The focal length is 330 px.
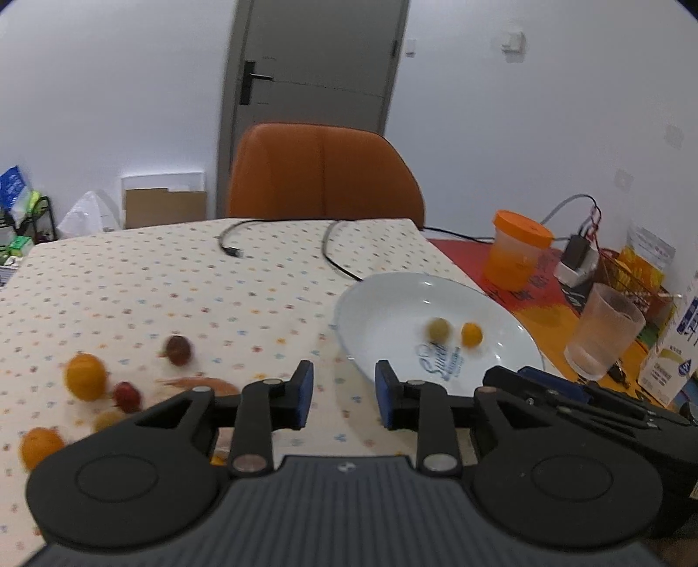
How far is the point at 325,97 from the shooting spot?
4.788 ft

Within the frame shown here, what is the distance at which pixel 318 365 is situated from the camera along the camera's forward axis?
27.8 cm

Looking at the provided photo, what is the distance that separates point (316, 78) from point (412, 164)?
667 mm

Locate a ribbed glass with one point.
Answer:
(604, 332)

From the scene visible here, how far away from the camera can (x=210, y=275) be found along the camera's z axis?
364 mm

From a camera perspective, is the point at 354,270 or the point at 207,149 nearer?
the point at 354,270

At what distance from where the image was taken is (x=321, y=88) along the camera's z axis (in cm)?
142.7

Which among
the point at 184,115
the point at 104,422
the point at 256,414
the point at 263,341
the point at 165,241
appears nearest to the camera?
the point at 256,414

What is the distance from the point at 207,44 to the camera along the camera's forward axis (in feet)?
3.611

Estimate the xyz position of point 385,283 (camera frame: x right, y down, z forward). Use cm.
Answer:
(4.2, -0.9, 34.9)

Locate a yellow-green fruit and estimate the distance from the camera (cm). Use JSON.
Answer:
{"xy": [437, 329], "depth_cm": 31.9}

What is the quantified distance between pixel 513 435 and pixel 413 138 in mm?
1596

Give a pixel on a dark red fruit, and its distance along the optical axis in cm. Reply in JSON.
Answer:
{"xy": [178, 350], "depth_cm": 24.0}

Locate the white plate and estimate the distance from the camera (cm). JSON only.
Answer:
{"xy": [384, 301], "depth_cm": 34.0}

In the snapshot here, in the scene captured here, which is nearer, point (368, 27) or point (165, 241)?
point (165, 241)

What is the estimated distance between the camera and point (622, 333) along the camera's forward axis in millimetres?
267

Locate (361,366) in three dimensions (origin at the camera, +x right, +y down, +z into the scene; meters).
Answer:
(0.011, 0.056, 0.239)

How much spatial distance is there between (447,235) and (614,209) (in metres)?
0.491

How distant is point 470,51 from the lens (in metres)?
0.963

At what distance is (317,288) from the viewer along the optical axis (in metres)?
0.378

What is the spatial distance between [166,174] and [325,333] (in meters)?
1.515

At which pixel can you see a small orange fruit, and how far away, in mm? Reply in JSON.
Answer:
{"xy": [472, 334], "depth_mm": 317}

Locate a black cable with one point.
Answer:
(344, 271)
